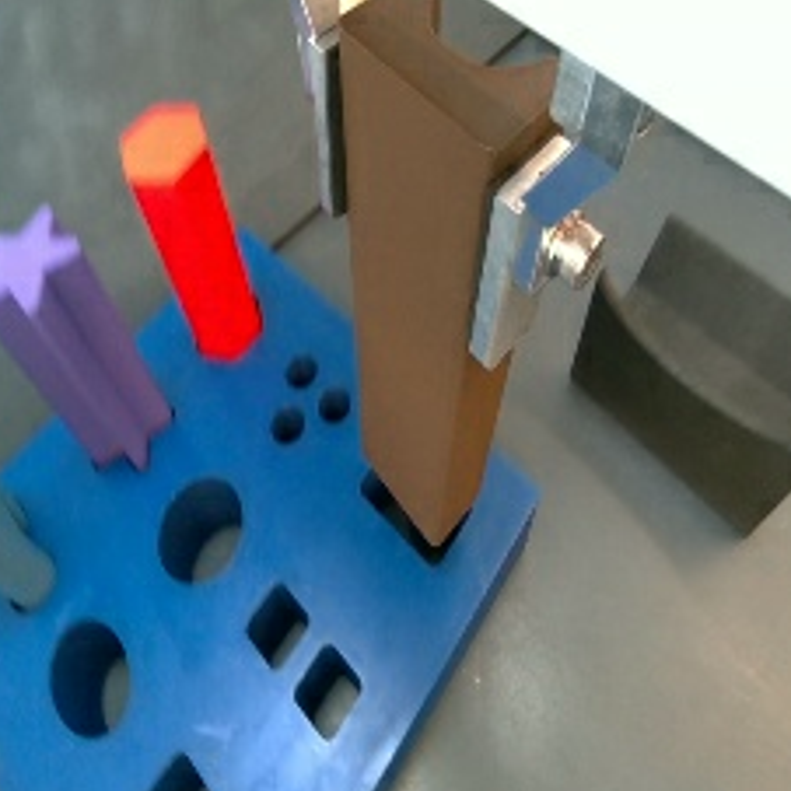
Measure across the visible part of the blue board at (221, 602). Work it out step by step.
Real size: about 22.9 cm
Edges: (37, 439), (396, 757)
Size in the image = sqrt((396 - 37)^2 + (757 - 439)^2) = 480 px
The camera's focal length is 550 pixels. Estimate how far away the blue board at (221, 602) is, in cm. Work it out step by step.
Depth = focal length * real size / size in the image = 550 * 22.9 / 480 = 26.2 cm
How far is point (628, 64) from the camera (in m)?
0.07
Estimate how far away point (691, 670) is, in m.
0.28
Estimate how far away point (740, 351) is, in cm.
34.6
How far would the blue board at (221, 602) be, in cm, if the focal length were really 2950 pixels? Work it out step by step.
Depth = focal length * real size / size in the image = 2950 * 22.9 / 480 = 140.7 cm
